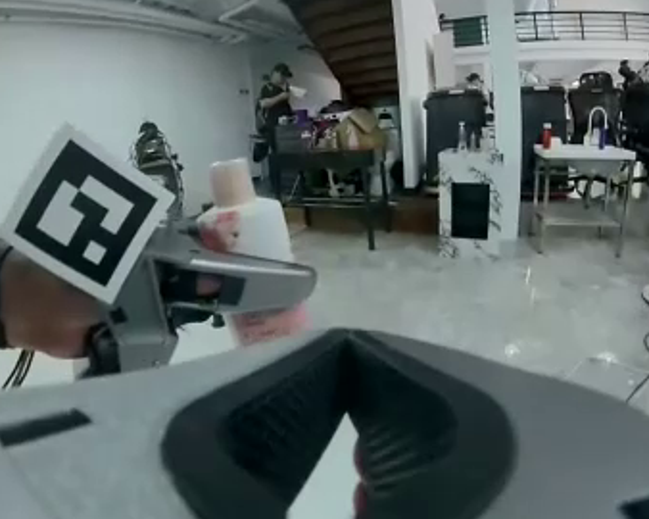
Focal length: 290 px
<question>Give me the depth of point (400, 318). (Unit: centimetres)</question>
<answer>168.1 cm</answer>
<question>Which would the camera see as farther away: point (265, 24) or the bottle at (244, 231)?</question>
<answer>point (265, 24)</answer>
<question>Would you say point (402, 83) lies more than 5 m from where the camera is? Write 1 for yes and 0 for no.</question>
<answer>0</answer>
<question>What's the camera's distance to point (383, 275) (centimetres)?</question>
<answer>213.9 cm</answer>
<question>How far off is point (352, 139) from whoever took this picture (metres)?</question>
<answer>2.468 m</answer>
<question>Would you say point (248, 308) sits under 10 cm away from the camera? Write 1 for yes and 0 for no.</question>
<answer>0</answer>
